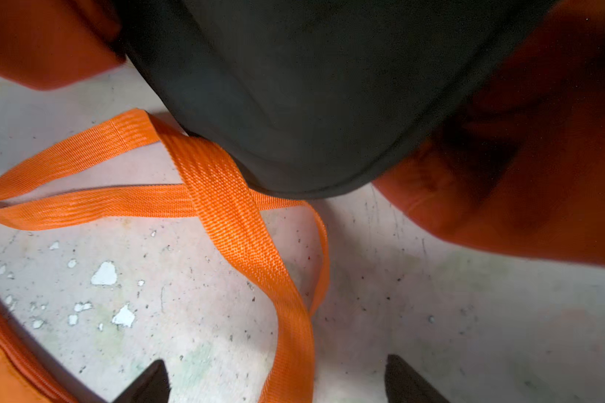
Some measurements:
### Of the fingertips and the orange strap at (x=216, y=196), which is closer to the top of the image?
the orange strap at (x=216, y=196)

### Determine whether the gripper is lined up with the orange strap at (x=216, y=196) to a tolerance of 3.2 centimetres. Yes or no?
no

